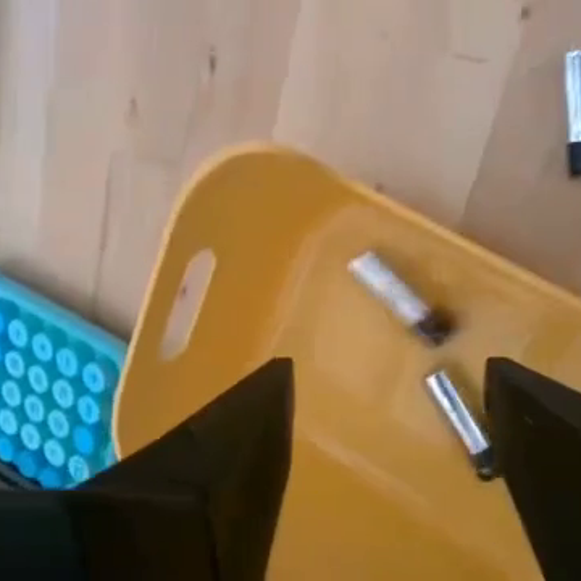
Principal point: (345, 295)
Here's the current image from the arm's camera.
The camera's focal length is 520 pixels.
Operator: What translation, in centimeters, carries the fingertip point onto the thin silver-and-dark battery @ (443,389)? Express it along the camera axes: x right, y down, z forward.
Robot: [3.1, 2.1, 11.0]
